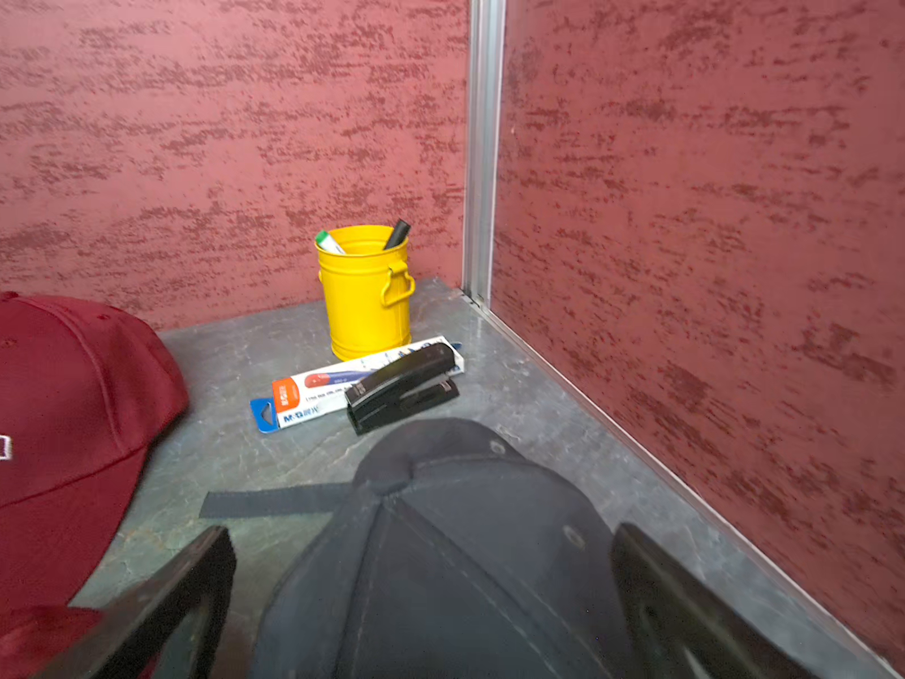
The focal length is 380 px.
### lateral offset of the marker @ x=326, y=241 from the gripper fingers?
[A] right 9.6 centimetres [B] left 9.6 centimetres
B

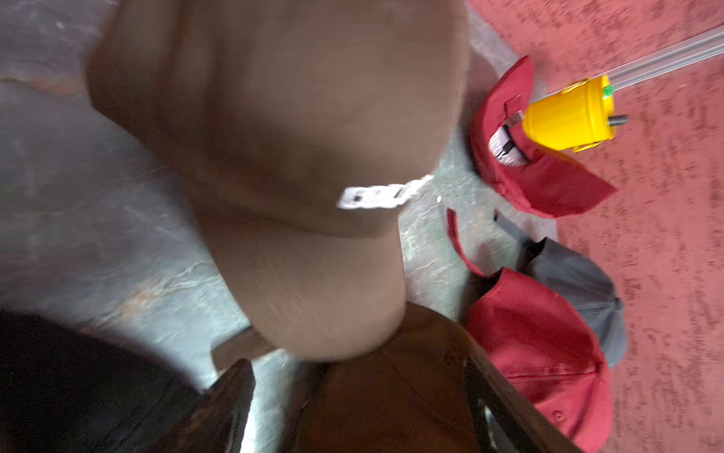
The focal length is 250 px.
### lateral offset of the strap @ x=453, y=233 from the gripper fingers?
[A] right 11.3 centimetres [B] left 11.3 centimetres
A

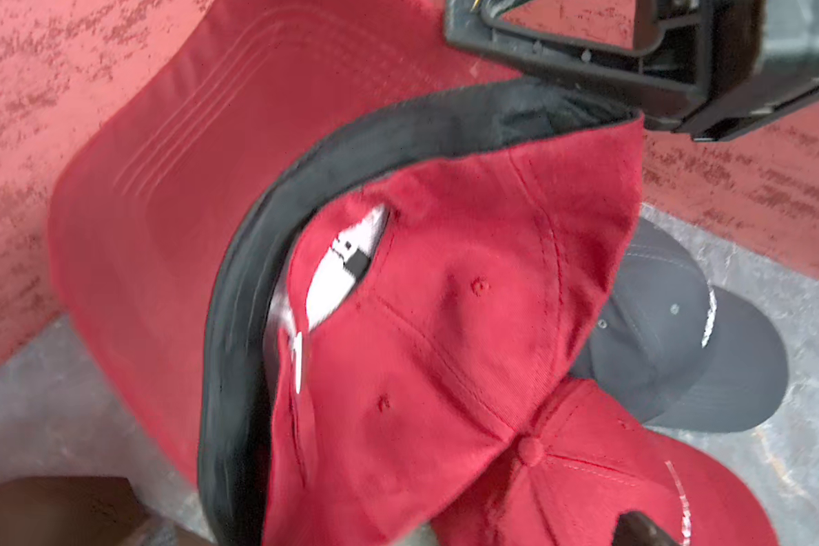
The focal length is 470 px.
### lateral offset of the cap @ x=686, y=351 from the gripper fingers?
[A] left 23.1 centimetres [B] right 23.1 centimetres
B

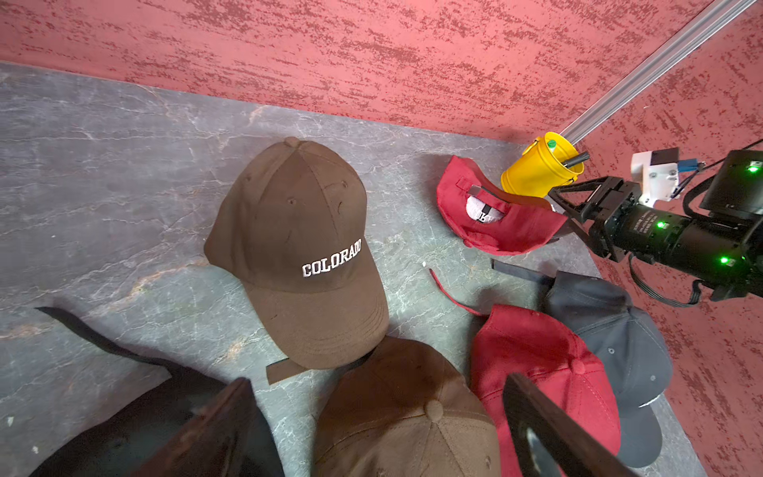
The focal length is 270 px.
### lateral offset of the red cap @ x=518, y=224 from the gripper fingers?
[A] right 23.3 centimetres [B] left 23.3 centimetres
A

